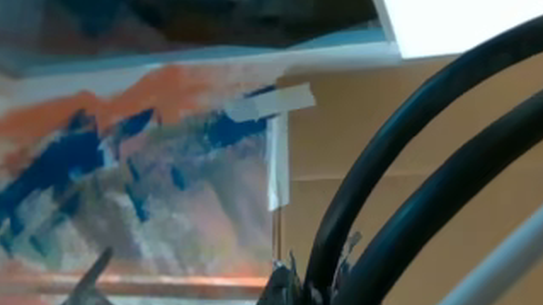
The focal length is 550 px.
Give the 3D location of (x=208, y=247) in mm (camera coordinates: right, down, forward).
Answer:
(-123, 188, 1126)

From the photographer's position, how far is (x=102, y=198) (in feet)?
4.07

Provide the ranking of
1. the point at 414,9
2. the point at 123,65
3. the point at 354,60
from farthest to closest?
the point at 123,65 > the point at 354,60 > the point at 414,9

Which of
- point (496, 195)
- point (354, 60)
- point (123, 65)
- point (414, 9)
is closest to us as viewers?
point (414, 9)

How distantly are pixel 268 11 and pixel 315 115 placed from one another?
9.63 inches

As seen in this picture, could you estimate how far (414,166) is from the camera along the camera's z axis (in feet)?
3.31

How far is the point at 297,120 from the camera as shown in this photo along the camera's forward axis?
1.12 metres

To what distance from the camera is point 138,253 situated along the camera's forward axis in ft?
3.87

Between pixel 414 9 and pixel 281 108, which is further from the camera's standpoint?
pixel 281 108

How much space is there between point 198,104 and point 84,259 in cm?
40.8

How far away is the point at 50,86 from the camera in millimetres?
1372

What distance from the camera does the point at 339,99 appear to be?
1.09 metres

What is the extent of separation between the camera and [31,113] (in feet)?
4.49

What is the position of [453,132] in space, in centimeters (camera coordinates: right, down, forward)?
(33.6, -3.8, 99.6)

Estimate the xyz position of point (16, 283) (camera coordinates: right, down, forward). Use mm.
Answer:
(-551, 282, 1255)

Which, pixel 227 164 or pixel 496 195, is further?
pixel 227 164

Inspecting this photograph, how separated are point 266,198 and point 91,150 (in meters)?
0.45

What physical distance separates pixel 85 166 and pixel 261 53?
0.47m

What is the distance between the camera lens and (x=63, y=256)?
1238mm

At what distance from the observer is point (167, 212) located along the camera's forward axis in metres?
1.18

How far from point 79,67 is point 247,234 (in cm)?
61.5

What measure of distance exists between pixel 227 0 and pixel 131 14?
23.4cm

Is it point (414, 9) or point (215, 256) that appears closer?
point (414, 9)
